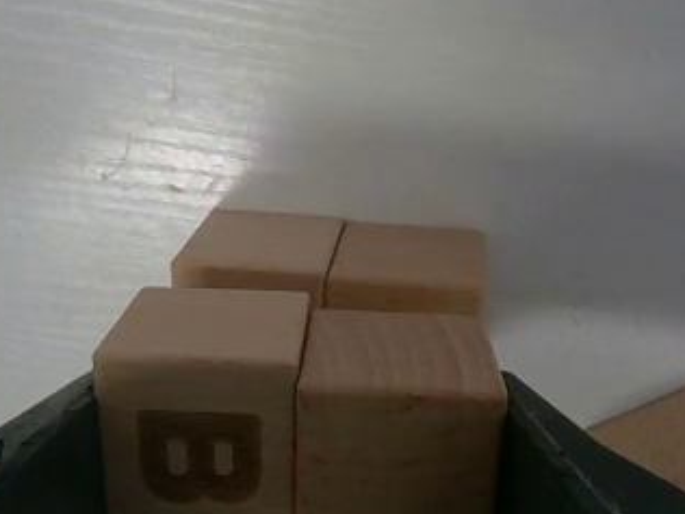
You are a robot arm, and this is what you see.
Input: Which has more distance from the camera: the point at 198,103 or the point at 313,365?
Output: point at 198,103
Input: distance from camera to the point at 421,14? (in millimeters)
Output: 166
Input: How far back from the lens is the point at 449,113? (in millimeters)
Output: 173
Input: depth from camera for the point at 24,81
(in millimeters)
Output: 182
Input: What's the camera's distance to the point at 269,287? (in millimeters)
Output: 161
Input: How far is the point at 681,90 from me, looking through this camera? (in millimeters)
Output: 166
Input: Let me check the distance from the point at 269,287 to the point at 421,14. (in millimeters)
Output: 60
